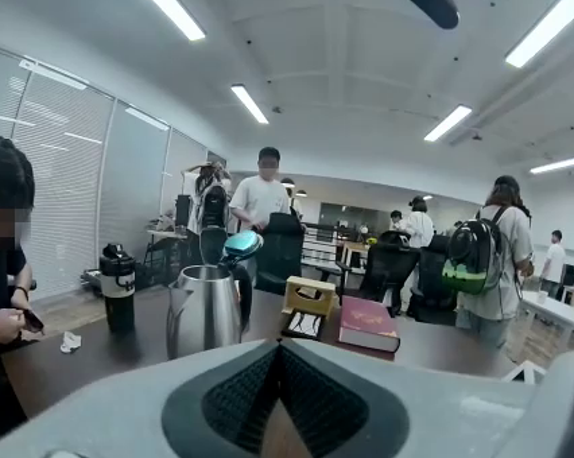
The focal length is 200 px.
Which object has the greater depth, point (121, 193) or point (177, 253)?
=> Point (177, 253).
Depth check: is point (99, 195) in front of point (391, 152) from the camera's point of view? Reply YES or NO.
=> YES.
does point (441, 170) sit further than 9 m away from the lens
Reply YES or NO.
=> NO.
What distance separates point (216, 253) from the camera? Give it in m.
=> 2.03 m.
So how far away from us is point (220, 235) in this picture? Give it in m.
=> Approximately 2.04 m.
How far would I have to move to get from point (441, 170) to point (220, 235) in a straight line? Give it in m.
=> 4.82 m
